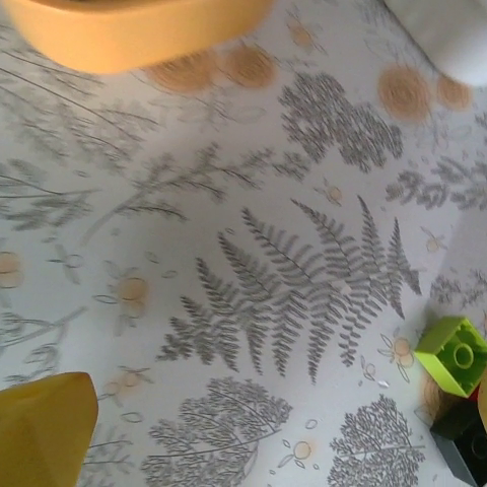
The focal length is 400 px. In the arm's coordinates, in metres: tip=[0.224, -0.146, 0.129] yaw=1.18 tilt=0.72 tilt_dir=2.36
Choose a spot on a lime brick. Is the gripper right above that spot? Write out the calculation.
Lime brick: at (455, 354)
Going straight down, the gripper lands at: (213, 356)
Gap right in the image ≈ 0.130 m
Gap up in the image ≈ -0.003 m
Image right, in the arm's axes = (cos(yaw), sin(yaw)) = (cos(1.18), sin(1.18)) = (0.381, 0.925)
Image up, in the arm's axes = (-sin(yaw), cos(yaw)) = (-0.925, 0.381)
Move = gap right × image right + gap up × image up = 0.130 × (0.381, 0.925) + (-0.003) × (-0.925, 0.381) = (0.052, 0.119) m
Goal = tip + move = (0.224, -0.146) + (0.052, 0.119) = (0.276, -0.027) m
Distance to move = √(0.052² + 0.119²) = 0.130 m
Lined up (within 0.02 m)? 0.130 ≥ 0.02, so no
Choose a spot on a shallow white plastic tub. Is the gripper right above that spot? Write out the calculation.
Shallow white plastic tub: at (475, 43)
Going straight down, the gripper lands at: (213, 356)
Gap right in the image ≈ 0.145 m
Gap up in the image ≈ 0.179 m
Image right, in the arm's axes = (cos(yaw), sin(yaw)) = (cos(1.18), sin(1.18)) = (0.381, 0.925)
Image up, in the arm's axes = (-sin(yaw), cos(yaw)) = (-0.925, 0.381)
Move = gap right × image right + gap up × image up = 0.145 × (0.381, 0.925) + 0.179 × (-0.925, 0.381) = (-0.110, 0.202) m
Goal = tip + move = (0.224, -0.146) + (-0.110, 0.202) = (0.114, 0.056) m
Distance to move = √((-0.110)² + 0.202²) = 0.230 m
Lined up (within 0.02 m)? 0.230 ≥ 0.02, so no
